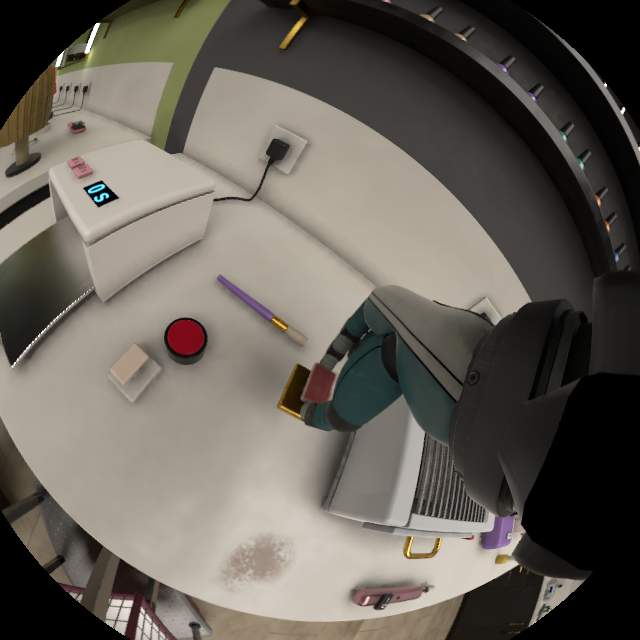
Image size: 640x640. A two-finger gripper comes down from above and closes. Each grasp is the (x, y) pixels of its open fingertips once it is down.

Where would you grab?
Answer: [[155, 342], [216, 345]]

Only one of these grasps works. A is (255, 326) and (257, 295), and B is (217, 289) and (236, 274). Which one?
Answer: A

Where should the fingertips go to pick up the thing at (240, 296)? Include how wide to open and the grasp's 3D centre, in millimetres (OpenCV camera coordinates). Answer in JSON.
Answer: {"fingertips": [[252, 319], [266, 303]], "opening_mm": 36, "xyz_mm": [-79, -12, 287]}

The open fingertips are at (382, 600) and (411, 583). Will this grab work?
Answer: No

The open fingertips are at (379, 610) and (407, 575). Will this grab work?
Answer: Yes

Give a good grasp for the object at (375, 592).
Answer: [[364, 615], [385, 575]]

